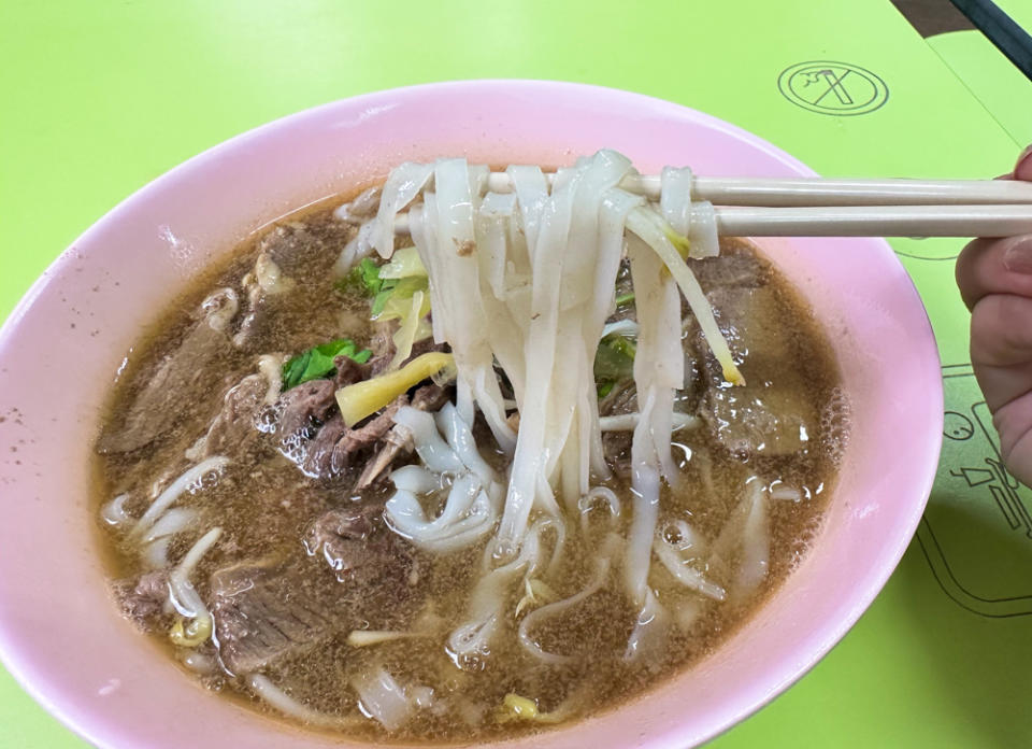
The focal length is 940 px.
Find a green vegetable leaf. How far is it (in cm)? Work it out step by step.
Location: (320, 362)
Endpoints: (283, 376), (368, 349)
Span in the image = √((368 − 283)² + (376 − 349)²) = 89 px
Physical span ≈ 2.2 cm
Distance = focal length × physical span / span in the image = 940 × 2.2 / 89 = 23.2 cm
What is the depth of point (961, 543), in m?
0.200
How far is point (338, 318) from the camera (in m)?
0.247
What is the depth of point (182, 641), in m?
0.185
